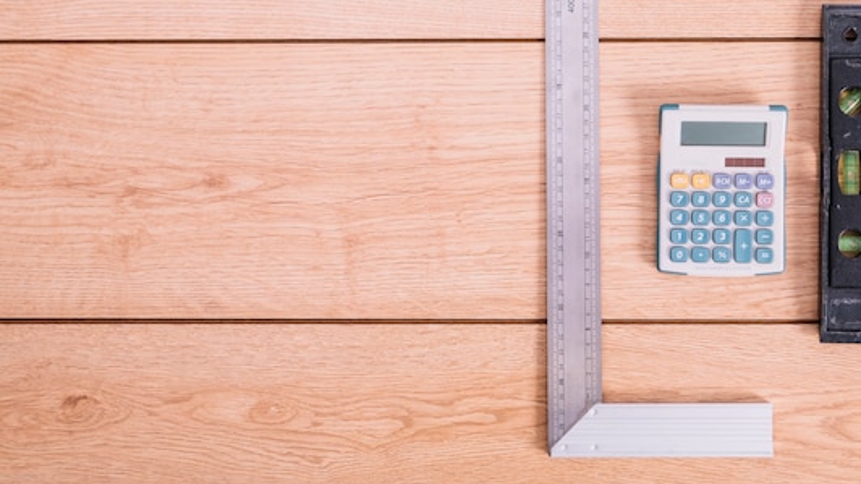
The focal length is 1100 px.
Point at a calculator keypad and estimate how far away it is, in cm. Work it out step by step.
Pixel: (722, 217)
Edge pixels: (669, 217), (774, 217)
Size in the image = 774 − 669 = 105 px
Actual size ≈ 7.2 cm
Distance = focal length × actual size ÷ size in the image = 1100 × 7.2 ÷ 105 = 75.4 cm
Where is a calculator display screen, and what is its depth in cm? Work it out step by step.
Pixel: (724, 133)
Edge pixels: (682, 133), (766, 135)
Size in the image = √((766 − 682)² + (135 − 133)²) = 84 px
Actual size ≈ 5.7 cm
Distance = focal length × actual size ÷ size in the image = 1100 × 5.7 ÷ 84 = 74.6 cm
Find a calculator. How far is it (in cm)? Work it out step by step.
Pixel: (722, 190)
Edge pixels: (719, 275), (724, 106)
Size in the image = √((724 − 719)² + (275 − 106)²) = 169 px
Actual size ≈ 11.6 cm
Distance = focal length × actual size ÷ size in the image = 1100 × 11.6 ÷ 169 = 75.5 cm
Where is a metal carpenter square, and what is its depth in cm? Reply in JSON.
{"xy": [580, 220], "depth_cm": 76.7}
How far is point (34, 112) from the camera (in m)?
0.778
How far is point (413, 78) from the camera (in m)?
0.773
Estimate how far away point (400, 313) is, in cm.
77.6
